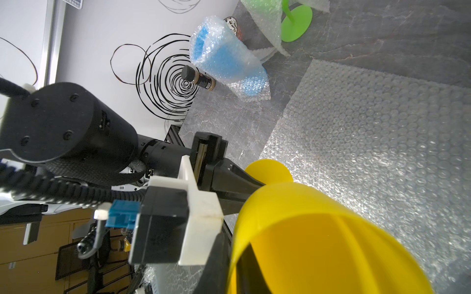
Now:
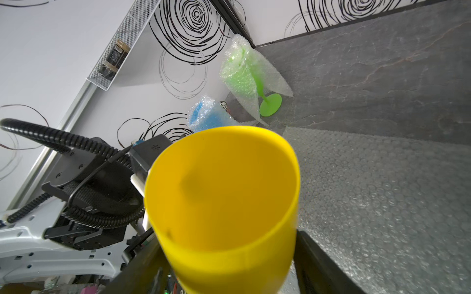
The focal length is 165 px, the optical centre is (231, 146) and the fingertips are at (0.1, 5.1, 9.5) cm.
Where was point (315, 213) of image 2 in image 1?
[330, 164]
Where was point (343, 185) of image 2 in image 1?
[369, 140]
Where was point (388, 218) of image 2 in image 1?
[409, 179]
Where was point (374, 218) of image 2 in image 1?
[394, 177]
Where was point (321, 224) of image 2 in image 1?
[335, 175]
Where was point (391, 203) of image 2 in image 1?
[420, 165]
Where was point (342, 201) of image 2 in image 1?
[363, 157]
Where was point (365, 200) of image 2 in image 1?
[389, 158]
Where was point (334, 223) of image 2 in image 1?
[348, 176]
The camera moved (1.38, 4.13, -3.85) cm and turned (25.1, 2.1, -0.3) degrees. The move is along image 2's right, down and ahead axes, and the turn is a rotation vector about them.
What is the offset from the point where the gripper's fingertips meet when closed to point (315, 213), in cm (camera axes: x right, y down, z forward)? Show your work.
Match in image 1: (330, 164)
Lens distortion: small, but non-square pixels can throw off triangulation
Estimated depth ~ 29.5 cm
Right of the camera ~ 15.1 cm
Down from the camera ~ 11.2 cm
From the fingertips = (right, down, depth) - fingertips = (15.1, 11.2, 29.5) - (0.1, 5.1, 9.5) = (15.0, 6.1, 20.0) cm
Would closing now pinch that exact spot? no
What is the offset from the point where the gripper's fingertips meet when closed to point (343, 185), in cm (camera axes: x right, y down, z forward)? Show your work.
Match in image 1: (369, 140)
Lens distortion: small, but non-square pixels can throw off triangulation
Estimated depth ~ 28.3 cm
Right of the camera ~ 19.4 cm
Down from the camera ~ 6.3 cm
From the fingertips = (right, down, depth) - fingertips = (19.4, 6.3, 28.3) - (0.1, 5.1, 9.5) = (19.3, 1.2, 18.8) cm
Would closing now pinch that exact spot? no
